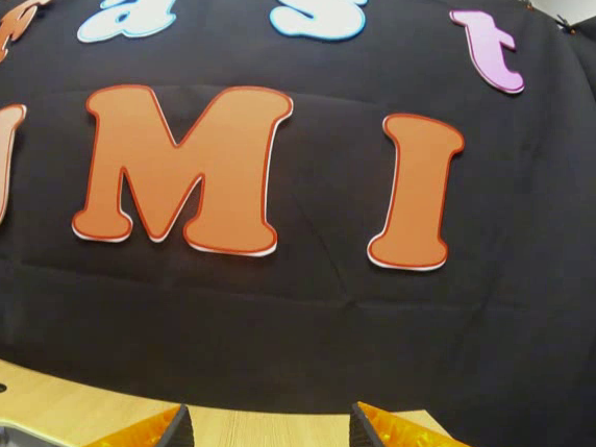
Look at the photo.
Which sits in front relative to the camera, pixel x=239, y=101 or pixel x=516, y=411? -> pixel x=239, y=101
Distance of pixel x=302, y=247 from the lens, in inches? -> 21.2 in
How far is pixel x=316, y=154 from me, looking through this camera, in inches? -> 21.1 in
